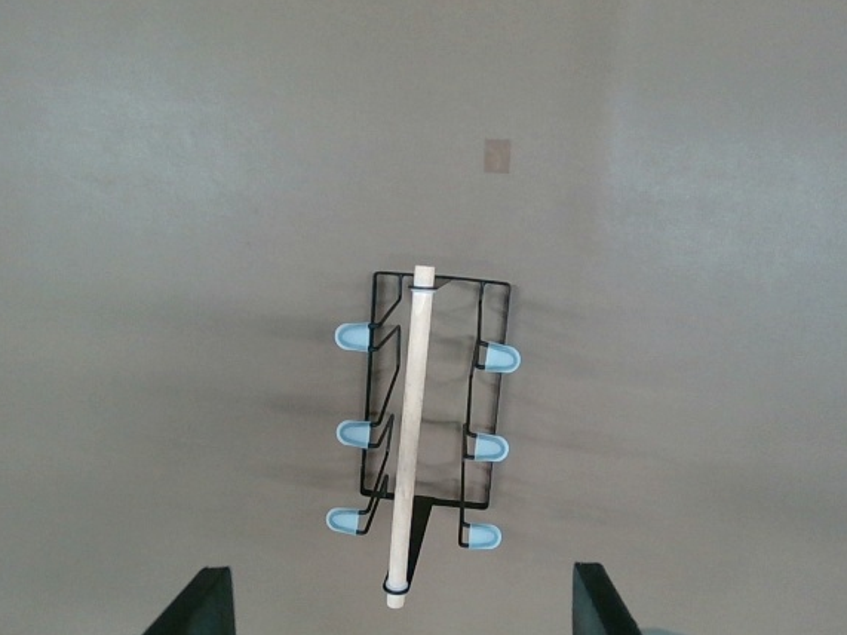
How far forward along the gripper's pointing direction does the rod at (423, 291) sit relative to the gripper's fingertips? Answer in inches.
8.8 inches along the approach axis.

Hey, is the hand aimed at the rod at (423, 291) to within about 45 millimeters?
nope

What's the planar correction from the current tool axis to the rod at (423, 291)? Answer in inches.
Move the gripper 0.1 inches left and 3.4 inches up.

